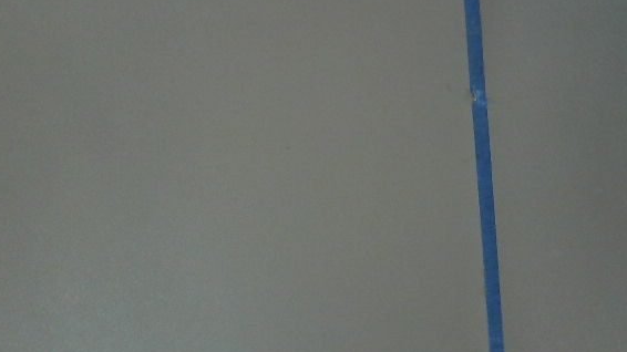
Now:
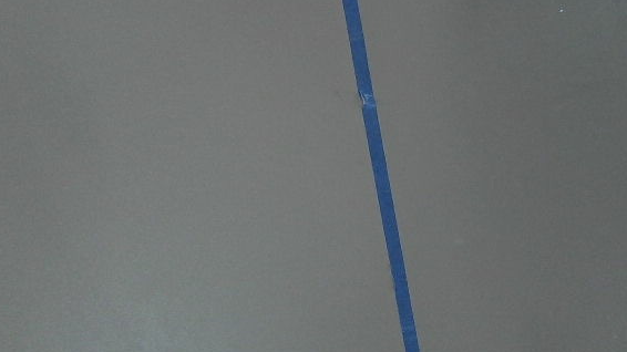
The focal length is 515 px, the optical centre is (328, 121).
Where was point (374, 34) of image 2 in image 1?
[492, 31]
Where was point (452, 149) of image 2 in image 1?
[560, 157]
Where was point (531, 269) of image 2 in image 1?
out of view
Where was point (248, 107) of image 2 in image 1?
[354, 94]
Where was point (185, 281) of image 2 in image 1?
[269, 270]
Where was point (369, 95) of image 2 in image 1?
[481, 92]
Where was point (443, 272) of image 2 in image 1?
[538, 284]
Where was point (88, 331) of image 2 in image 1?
[159, 314]
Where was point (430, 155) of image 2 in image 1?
[536, 160]
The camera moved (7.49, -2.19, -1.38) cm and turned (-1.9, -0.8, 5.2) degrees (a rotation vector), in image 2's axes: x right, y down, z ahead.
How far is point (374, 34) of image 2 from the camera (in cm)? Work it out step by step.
Match in image 1: (492, 31)
Lens distortion: small
With the camera's turn undone = (492, 31) rotated by (1.9, 0.8, -5.2) degrees = (491, -2)
Disparity in x = 491 - 374 = 117 px
Pixels from centre = 491 - 328 = 163 px
Depth = (focal length * move right - pixels from centre * move ahead) / disparity = (515 * 7.49 - 163 * (-1.38)) / 117 = (3857.35 - (-224.94)) / 117 = 4082.29 / 117 = 34.9 cm
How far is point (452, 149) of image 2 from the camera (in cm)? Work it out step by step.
Match in image 1: (560, 157)
Lens distortion: small
With the camera's turn undone = (560, 157) rotated by (1.9, 0.8, -5.2) degrees = (570, 118)
Disparity in x = 570 - 452 = 118 px
Pixels from centre = 570 - 328 = 242 px
Depth = (focal length * move right - pixels from centre * move ahead) / disparity = (515 * 7.49 - 242 * (-1.38)) / 118 = (3857.35 - (-333.96)) / 118 = 4191.31 / 118 = 35.5 cm
